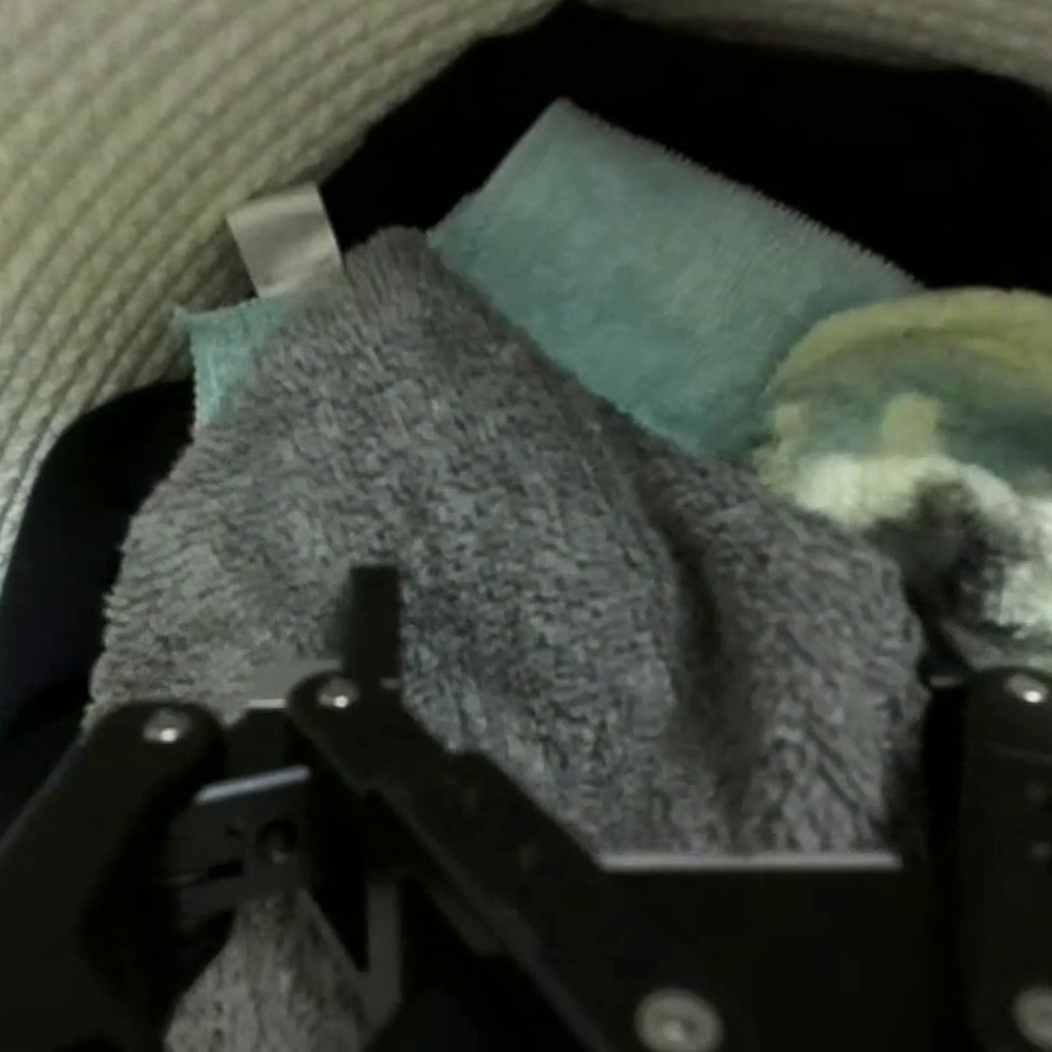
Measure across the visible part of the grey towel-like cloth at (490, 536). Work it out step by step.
Actual size ≈ 12.0 cm
Edge pixels: (184, 455), (918, 651)
Size in the image = √((918 - 184)² + (651 - 455)²) = 760 px
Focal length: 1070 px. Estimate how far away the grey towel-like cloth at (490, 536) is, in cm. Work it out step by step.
Depth = focal length × actual size / size in the image = 1070 × 12.0 / 760 = 16.9 cm
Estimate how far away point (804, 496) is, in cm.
17.0
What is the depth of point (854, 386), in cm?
18.3
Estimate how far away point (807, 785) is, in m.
0.132
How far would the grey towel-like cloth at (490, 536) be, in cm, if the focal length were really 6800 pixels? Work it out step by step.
Depth = focal length × actual size / size in the image = 6800 × 12.0 / 760 = 107.4 cm
